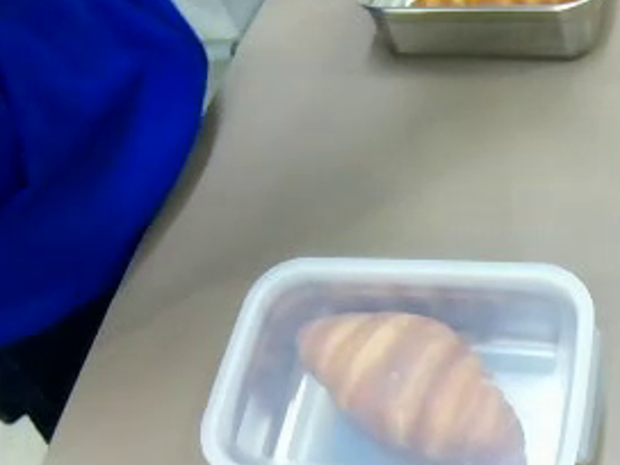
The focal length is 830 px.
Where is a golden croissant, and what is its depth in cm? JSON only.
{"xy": [400, 372], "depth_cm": 42.1}
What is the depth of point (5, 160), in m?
0.475
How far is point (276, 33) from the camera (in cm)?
68.7
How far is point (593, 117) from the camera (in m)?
0.546
